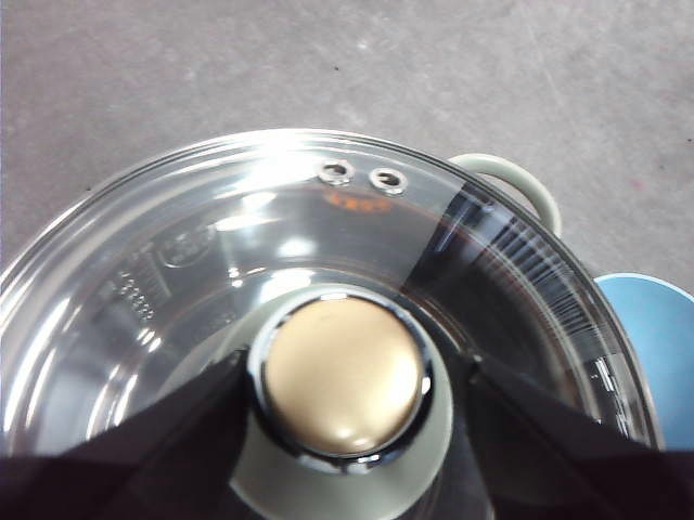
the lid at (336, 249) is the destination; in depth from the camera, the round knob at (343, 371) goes farther
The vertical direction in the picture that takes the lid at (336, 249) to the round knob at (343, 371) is down.
